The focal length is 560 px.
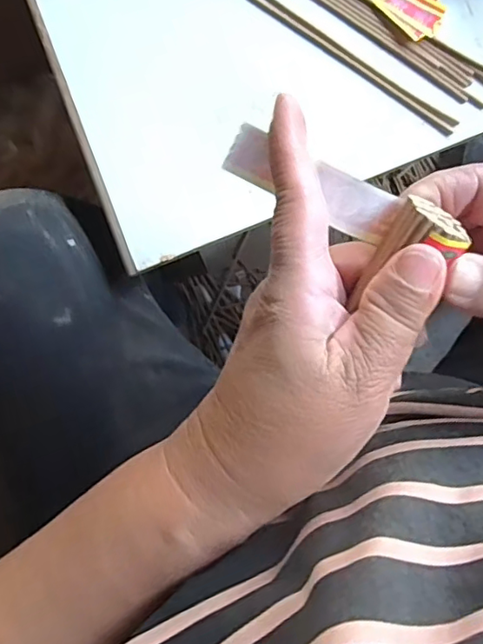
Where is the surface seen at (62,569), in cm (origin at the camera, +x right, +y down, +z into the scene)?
(-6.0, 8.3, 21.2)

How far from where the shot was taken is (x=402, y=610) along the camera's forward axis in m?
0.165

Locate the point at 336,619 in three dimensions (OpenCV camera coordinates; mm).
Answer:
(25, 76, 157)

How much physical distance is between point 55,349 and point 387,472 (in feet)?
0.832

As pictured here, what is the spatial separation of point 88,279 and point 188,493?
24.2cm

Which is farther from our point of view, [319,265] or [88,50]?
[88,50]

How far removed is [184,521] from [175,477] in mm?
14

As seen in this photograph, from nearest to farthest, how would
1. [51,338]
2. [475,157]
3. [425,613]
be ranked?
[425,613]
[51,338]
[475,157]

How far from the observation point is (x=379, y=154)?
0.399m

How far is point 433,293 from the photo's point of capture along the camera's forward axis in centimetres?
18.2

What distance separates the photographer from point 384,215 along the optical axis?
0.647ft

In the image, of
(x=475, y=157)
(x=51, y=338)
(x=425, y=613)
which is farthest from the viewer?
(x=475, y=157)

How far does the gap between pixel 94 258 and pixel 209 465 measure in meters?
0.258

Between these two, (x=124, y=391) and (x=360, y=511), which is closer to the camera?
(x=360, y=511)

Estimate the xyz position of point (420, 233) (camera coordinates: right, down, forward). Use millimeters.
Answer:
(61, -30, 182)

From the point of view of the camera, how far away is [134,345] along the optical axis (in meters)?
0.415

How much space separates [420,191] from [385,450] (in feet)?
0.317

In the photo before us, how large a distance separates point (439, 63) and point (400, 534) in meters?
0.344

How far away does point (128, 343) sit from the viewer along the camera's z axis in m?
0.412

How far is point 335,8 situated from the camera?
0.396 metres

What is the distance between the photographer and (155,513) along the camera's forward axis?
0.200 metres

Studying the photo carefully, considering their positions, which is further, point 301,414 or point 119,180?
point 119,180

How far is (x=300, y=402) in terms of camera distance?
0.179 meters
